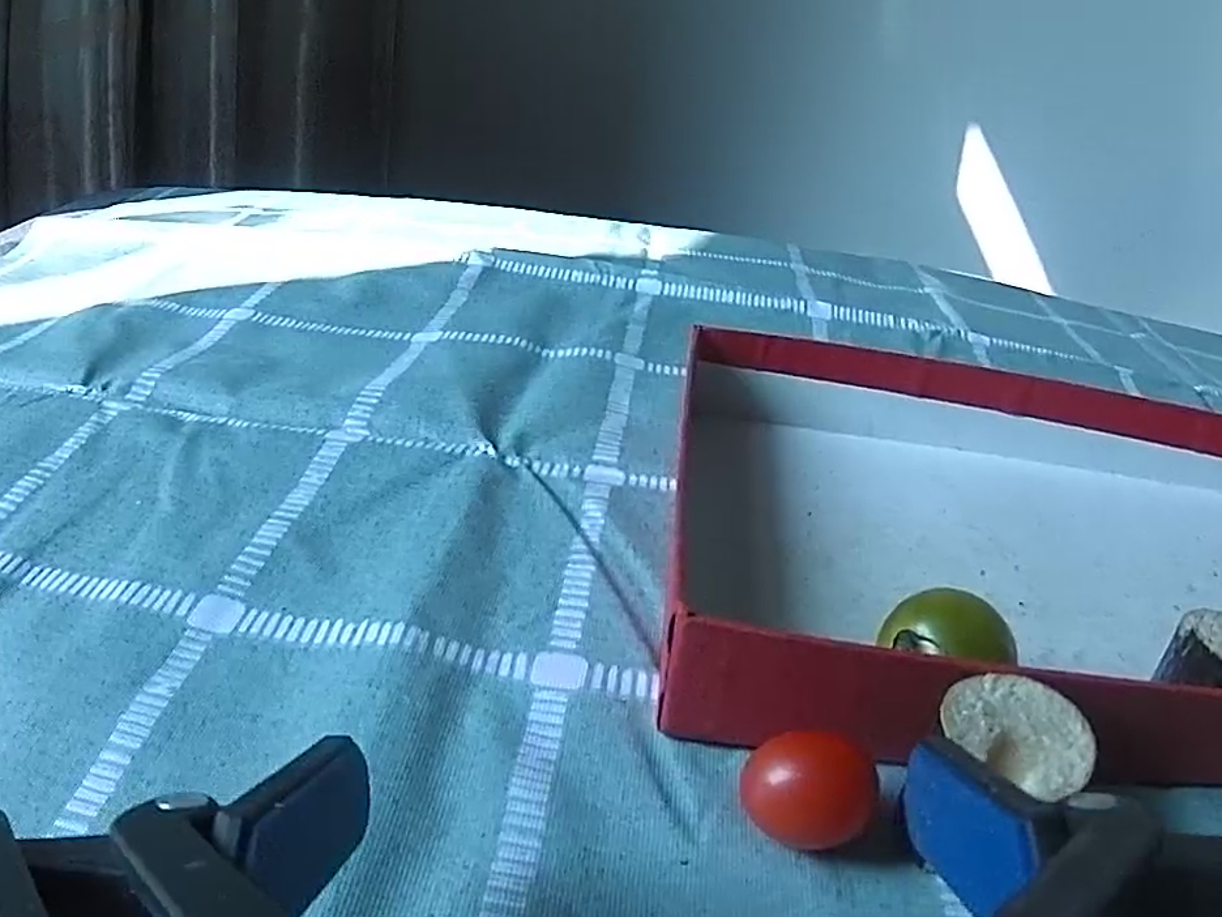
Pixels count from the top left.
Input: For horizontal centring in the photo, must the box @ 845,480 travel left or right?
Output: Left
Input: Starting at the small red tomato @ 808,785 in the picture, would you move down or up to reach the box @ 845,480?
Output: Up
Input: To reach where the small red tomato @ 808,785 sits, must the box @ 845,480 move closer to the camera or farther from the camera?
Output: Closer
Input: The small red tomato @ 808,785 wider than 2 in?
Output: No
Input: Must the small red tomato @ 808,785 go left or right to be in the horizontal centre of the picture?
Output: Left
